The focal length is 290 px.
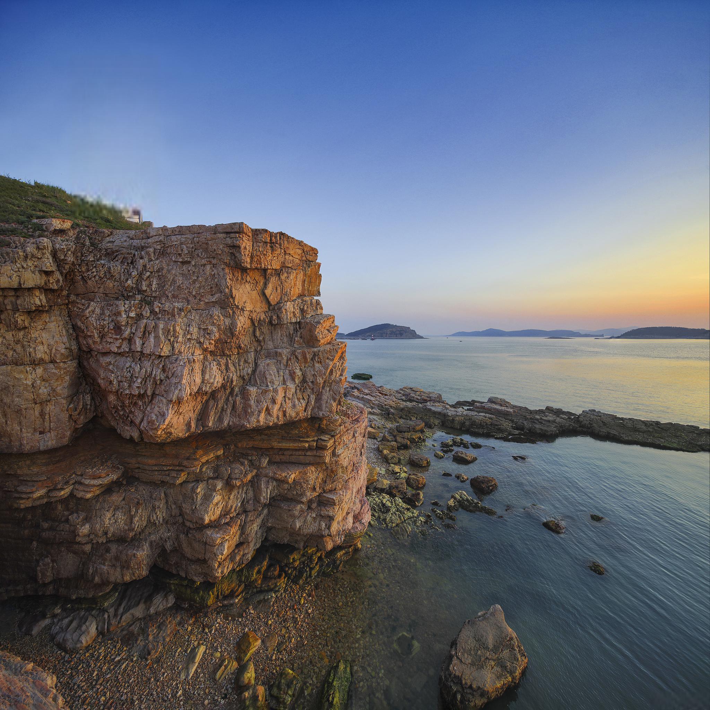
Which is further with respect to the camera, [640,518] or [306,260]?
[640,518]

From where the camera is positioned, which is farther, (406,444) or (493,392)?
(493,392)

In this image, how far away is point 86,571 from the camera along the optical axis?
1188 centimetres

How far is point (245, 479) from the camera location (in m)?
13.2

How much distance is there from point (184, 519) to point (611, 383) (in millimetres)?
93990

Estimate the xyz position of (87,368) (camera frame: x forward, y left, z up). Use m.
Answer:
(11.55, 10.46, -0.52)

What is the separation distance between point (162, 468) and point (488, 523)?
2209cm

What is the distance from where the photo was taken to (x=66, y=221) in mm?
12109

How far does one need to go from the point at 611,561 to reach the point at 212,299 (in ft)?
94.0

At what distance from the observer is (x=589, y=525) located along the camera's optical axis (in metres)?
22.7

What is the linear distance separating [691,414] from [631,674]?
56.7 m

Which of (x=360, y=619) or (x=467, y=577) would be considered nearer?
(x=360, y=619)

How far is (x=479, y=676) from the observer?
11.6 m

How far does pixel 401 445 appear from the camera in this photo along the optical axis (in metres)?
34.8

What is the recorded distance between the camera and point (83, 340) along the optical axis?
1130 cm

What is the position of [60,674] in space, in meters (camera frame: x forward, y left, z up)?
(10.10, 10.09, -10.95)

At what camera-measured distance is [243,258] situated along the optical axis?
469 inches

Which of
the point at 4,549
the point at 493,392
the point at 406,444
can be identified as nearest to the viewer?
the point at 4,549

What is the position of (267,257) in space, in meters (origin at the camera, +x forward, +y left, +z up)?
(12.72, 3.79, 4.21)

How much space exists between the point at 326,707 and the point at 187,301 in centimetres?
1597

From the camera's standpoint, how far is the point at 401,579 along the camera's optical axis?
53.1ft

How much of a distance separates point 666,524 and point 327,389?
2962 cm

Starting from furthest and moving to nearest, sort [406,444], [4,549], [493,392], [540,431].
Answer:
1. [493,392]
2. [540,431]
3. [406,444]
4. [4,549]
